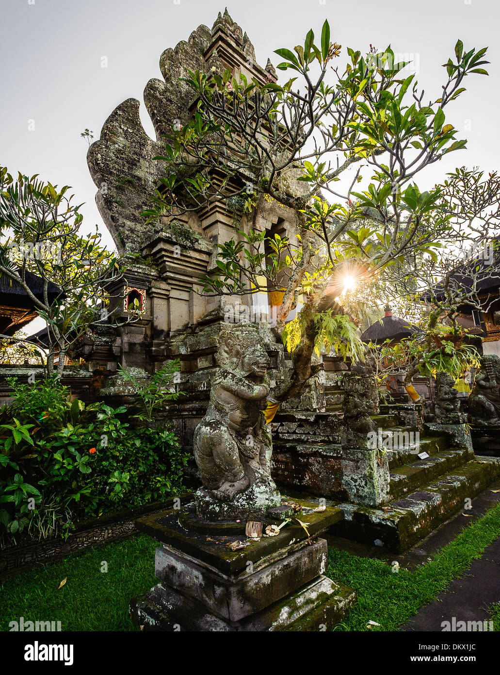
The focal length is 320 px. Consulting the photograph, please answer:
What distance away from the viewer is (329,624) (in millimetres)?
2115

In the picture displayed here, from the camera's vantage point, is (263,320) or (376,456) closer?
(376,456)

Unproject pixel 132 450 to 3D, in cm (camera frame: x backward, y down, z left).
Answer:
(-414, 144, 151)

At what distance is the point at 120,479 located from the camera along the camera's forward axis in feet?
12.3

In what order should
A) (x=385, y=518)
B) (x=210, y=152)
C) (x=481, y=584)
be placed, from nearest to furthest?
(x=481, y=584) < (x=385, y=518) < (x=210, y=152)

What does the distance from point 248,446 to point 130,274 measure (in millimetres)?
4469

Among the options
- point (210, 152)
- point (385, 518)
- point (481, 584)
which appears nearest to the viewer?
point (481, 584)

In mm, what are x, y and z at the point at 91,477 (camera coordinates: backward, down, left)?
(-3758, 1626, 1843)

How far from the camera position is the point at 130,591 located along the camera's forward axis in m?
2.78

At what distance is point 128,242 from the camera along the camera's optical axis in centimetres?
687

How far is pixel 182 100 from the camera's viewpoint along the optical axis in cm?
871

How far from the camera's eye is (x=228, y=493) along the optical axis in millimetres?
2264

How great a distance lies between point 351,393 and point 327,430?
1005 millimetres

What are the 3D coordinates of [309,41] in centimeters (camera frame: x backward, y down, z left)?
(-285, -261, -53)

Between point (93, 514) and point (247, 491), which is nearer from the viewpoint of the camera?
point (247, 491)

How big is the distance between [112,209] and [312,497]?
6.76 m

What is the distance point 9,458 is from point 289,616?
295 centimetres

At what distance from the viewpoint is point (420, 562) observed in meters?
3.06

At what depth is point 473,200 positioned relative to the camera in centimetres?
678

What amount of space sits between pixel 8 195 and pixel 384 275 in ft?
21.3

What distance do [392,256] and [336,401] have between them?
13.5 feet

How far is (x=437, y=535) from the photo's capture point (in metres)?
3.68

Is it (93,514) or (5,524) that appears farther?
(93,514)
